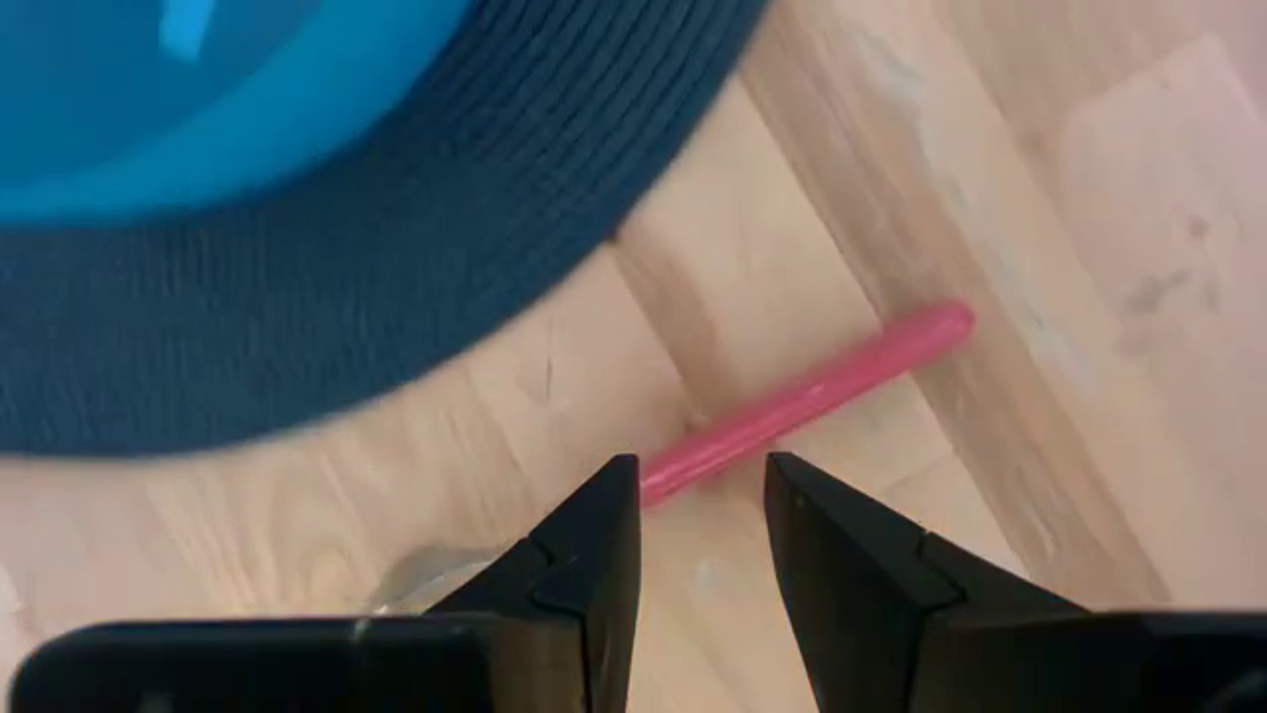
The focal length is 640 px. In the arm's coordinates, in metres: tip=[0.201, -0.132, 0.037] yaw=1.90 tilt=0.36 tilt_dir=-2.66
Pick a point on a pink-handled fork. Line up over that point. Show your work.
Pink-handled fork: pixel (812, 397)
Spot straight below the gripper: (693, 450)
Error right in the picture ≈ 0.027 m
Error up in the picture ≈ 0.012 m
Picture right, in the arm's axes = (cos(yaw), sin(yaw)) = (cos(1.90), sin(1.90)) = (-0.323, 0.946)
Picture up, in the arm's axes = (-sin(yaw), cos(yaw)) = (-0.946, -0.323)
Move = error right × picture right + error up × picture up = 0.027 × (-0.323, 0.946) + 0.012 × (-0.946, -0.323) = (-0.020, 0.022) m
New position = tip + move = (0.201, -0.132) + (-0.020, 0.022) = (0.181, -0.110) m
Distance to move = √((-0.020)² + 0.022²) = 0.030 m
Lined up to begin with (within 0.02 m)? 0.030 ≥ 0.02, so no
